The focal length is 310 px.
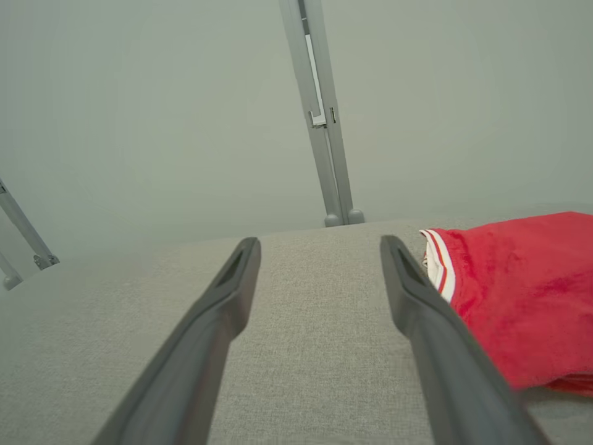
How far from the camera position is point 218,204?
706mm

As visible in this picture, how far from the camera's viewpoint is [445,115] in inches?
20.92

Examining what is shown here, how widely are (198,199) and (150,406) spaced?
0.688m

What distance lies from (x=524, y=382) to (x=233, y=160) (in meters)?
0.590

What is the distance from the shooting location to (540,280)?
0.198 m

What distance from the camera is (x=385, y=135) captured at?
22.35 inches

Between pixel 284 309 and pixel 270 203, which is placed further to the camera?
pixel 270 203

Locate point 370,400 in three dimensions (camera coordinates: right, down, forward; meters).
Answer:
(0.054, 0.129, 0.216)

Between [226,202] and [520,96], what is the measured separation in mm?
607

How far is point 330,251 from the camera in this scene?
38.2 centimetres

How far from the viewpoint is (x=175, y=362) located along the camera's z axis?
6.4 centimetres

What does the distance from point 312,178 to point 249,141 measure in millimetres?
148

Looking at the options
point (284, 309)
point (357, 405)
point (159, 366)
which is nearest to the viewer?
point (159, 366)

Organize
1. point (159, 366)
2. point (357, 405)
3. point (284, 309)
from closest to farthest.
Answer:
point (159, 366) < point (357, 405) < point (284, 309)

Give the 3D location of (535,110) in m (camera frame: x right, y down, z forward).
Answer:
(0.420, -0.197, 0.501)

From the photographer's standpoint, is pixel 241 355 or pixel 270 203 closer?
pixel 241 355

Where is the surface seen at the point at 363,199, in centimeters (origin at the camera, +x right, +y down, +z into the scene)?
(14.4, -4.9, 64.3)

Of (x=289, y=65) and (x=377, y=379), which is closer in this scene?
(x=377, y=379)

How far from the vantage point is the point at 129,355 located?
0.305 m

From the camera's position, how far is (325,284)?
32.8 centimetres

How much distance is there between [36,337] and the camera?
1.204 feet

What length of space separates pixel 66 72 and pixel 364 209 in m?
0.661

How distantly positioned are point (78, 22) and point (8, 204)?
0.549 meters
